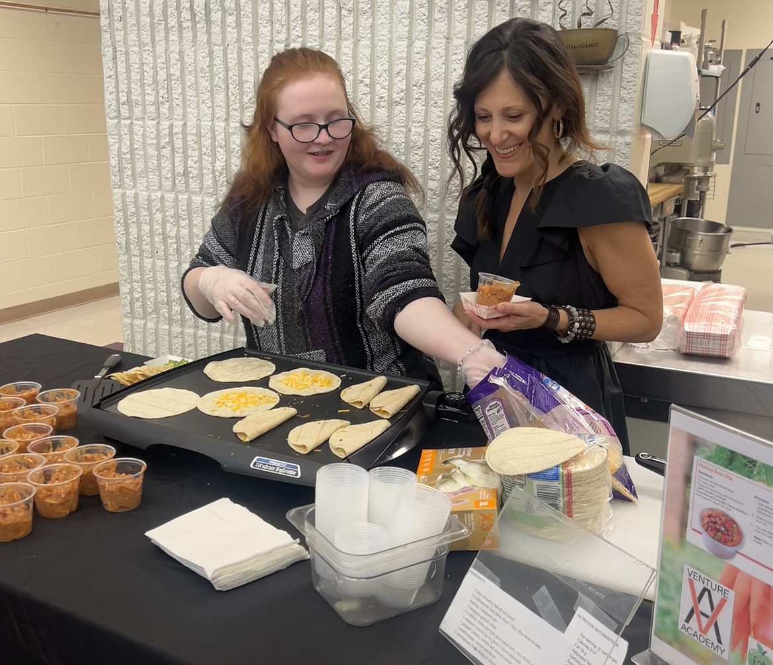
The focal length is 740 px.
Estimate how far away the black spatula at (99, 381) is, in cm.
178.5
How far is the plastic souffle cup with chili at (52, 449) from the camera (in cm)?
140.6
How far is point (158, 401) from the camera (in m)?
1.553
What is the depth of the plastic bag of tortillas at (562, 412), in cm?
134.4
